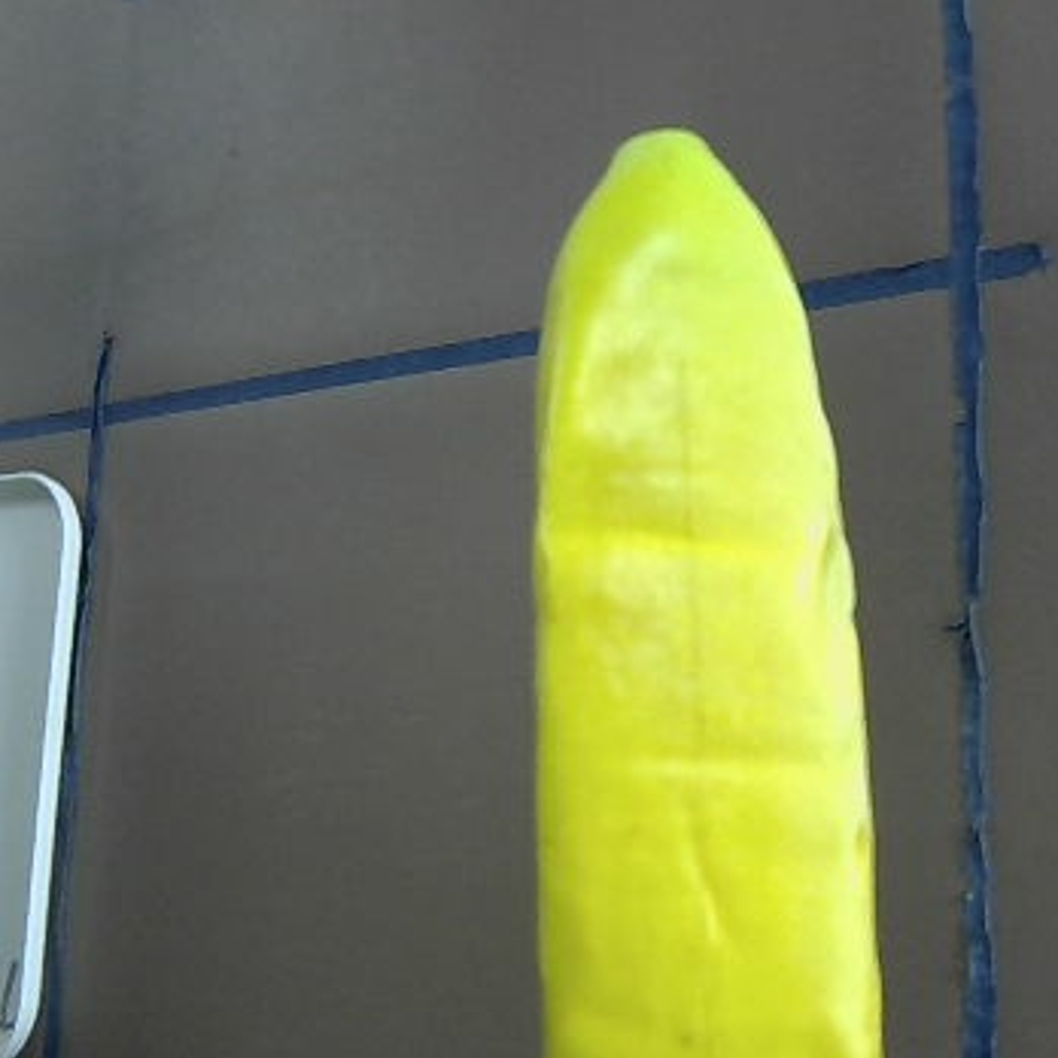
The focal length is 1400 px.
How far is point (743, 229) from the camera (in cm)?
13.3
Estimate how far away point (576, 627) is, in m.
0.124
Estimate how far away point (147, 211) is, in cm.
64.8
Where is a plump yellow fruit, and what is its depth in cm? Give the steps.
Position in the image: (700, 728)
Edges: (539, 727), (861, 713)
Size in the image = √((861 − 539)² + (727 − 713)²) = 322 px
True size ≈ 2.9 cm
Distance from the camera = focal length × true size / size in the image = 1400 × 2.9 / 322 = 12.6 cm
